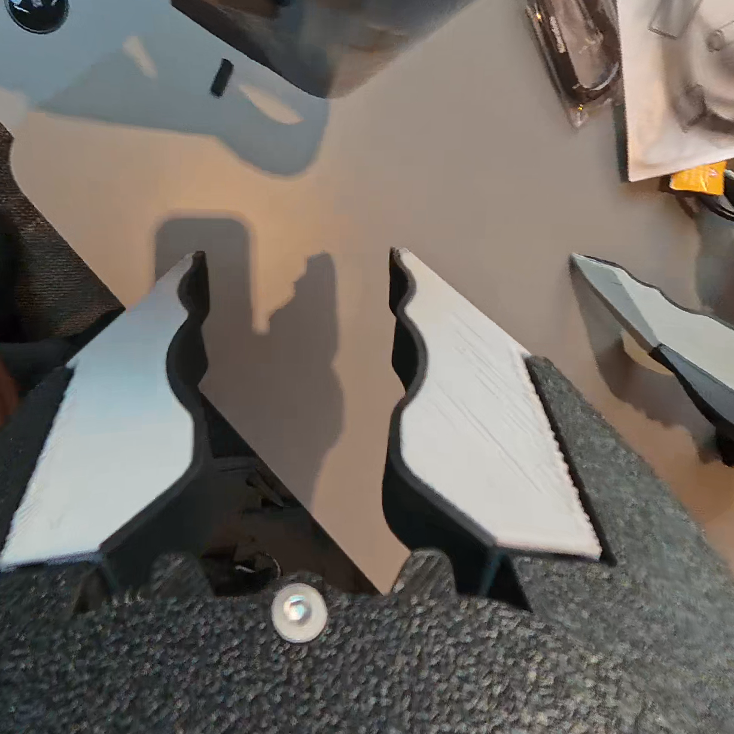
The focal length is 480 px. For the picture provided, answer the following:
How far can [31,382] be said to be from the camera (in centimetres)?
29.5

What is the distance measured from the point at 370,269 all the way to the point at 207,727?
0.227 m

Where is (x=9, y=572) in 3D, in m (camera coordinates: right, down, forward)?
(-0.044, 0.025, 0.057)

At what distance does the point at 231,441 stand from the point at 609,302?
1.490 feet

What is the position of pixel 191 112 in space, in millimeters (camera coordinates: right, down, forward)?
(-86, -125, 209)

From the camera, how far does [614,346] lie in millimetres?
313

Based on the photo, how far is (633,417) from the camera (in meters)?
0.331

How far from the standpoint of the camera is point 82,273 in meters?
0.860

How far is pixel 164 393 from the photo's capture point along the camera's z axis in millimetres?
82

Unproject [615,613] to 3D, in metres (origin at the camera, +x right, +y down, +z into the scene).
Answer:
(0.027, 0.027, 0.065)

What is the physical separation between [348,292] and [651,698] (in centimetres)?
21.6

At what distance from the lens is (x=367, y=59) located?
0.351ft

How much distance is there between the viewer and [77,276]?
0.859 metres

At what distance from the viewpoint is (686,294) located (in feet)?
1.043

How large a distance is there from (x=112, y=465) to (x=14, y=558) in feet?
0.052

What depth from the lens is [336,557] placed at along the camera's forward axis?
0.553 m
